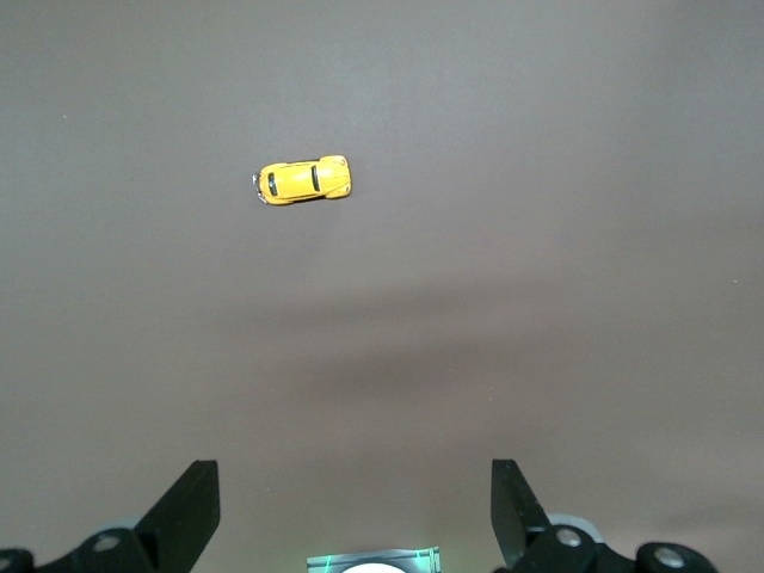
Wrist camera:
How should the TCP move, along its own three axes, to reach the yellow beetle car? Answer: Head 10.8 cm left, 15.2 cm up and 37.4 cm forward.
